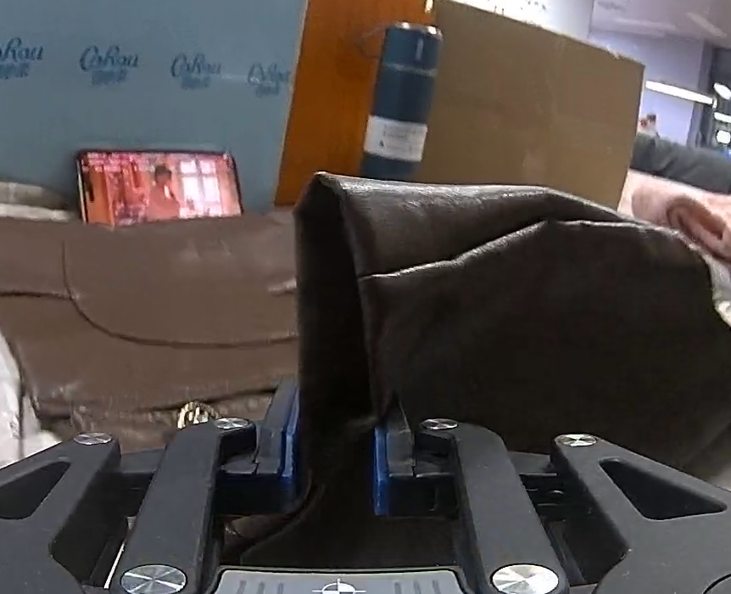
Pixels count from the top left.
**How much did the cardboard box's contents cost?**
The photo can't tell that.

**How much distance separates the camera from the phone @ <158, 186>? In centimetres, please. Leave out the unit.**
48.3

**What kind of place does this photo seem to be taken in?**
It looks like a cluttered indoor space with bright ceiling lights in the background.

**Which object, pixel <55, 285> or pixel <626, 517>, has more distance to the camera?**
pixel <55, 285>

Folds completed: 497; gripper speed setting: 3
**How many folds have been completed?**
497 folds

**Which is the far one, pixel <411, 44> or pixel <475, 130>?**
pixel <475, 130>

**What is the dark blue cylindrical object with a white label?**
It looks like a bottle or flask.

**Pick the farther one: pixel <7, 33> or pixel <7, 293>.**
pixel <7, 33>

